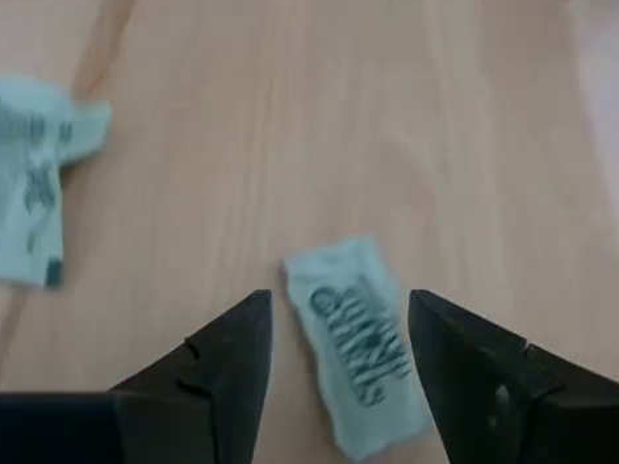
**What is the distance between the camera and the point at <292, 113>?
A: 9.4 centimetres B: 14.7 centimetres**
B

**How much distance separates the camera from the sachet located at <358, 342>?
A: 23.2 centimetres B: 5.8 centimetres C: 2.9 centimetres D: 11.6 centimetres**
D

**Find the distance between the sachet located at <358, 342> and the point at <377, 264>.
A: 5.4 centimetres B: 2.6 centimetres**
B

**Depth to the point at <377, 264>, please.
A: 49.5 centimetres B: 20.3 centimetres C: 13.0 centimetres D: 31.7 centimetres**
C

